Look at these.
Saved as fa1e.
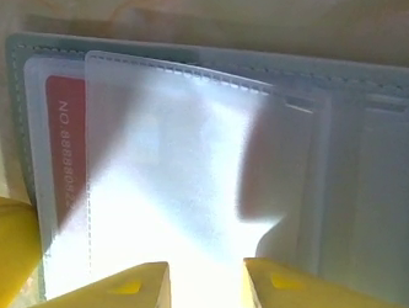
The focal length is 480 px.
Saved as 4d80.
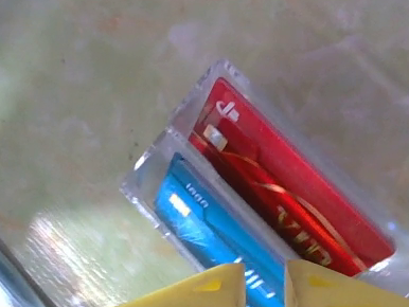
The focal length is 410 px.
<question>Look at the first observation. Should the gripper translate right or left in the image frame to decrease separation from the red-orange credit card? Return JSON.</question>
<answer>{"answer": "left"}</answer>
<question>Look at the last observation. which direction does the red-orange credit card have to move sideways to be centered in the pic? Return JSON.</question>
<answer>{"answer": "left"}</answer>
